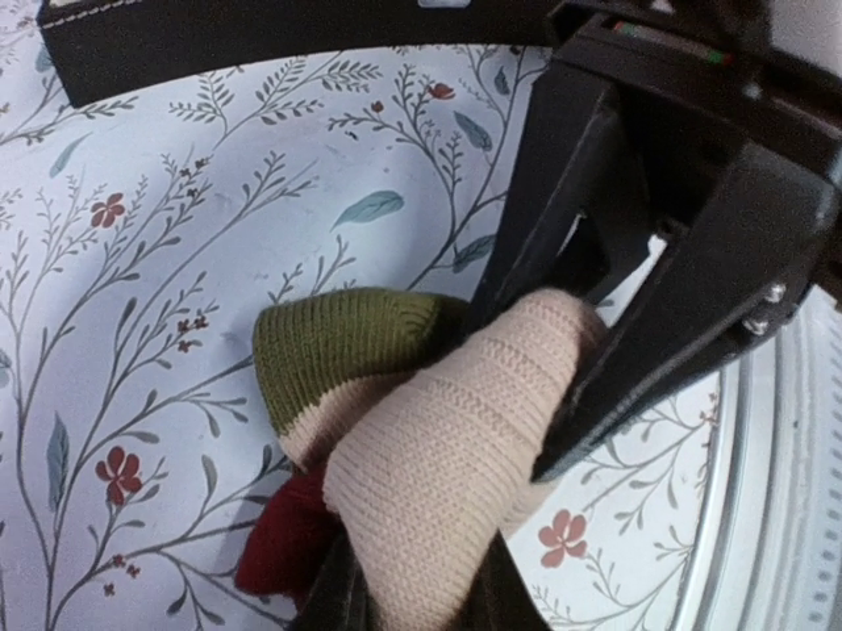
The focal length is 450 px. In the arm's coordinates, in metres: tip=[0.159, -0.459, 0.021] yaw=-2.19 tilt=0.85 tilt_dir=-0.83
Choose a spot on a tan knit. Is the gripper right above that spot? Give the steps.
Tan knit: at (428, 473)
Going straight down, the gripper lands at: (418, 536)
Error right in the image ≈ -0.005 m (as if seen from straight overhead; perspective puts the point's pixel right of the landing spot)
Error up in the image ≈ 0.015 m
Image right, in the arm's axes = (cos(yaw), sin(yaw)) = (cos(-2.19), sin(-2.19)) = (-0.580, -0.814)
Image up, in the arm's axes = (-sin(yaw), cos(yaw)) = (0.814, -0.580)
Move = error right * image right + error up * image up = -0.005 * (-0.580, -0.814) + 0.015 * (0.814, -0.580) = (0.015, -0.005) m
Target = tip + move = (0.159, -0.459) + (0.015, -0.005) = (0.174, -0.464) m
Distance to move = sqrt(0.015^2 + (-0.005)^2) = 0.016 m
Lined up (within 0.02 m)? 0.016 < 0.02, so yes
